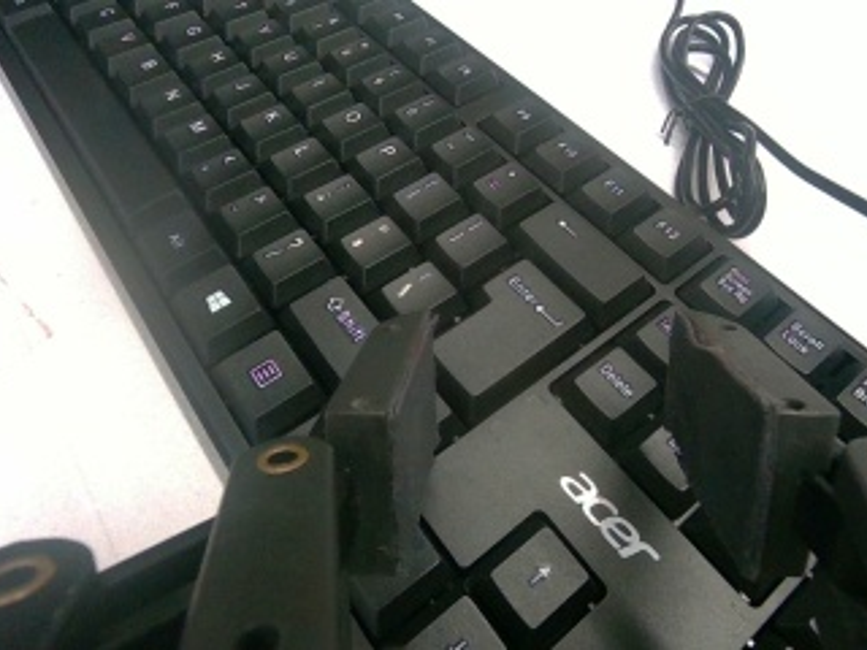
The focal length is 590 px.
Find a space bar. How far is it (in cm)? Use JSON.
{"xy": [128, 169], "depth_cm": 16.1}
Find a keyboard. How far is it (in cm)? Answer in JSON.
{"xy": [326, 182], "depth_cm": 16.0}
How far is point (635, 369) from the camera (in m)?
0.128
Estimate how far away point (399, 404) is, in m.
0.075
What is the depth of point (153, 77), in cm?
18.2
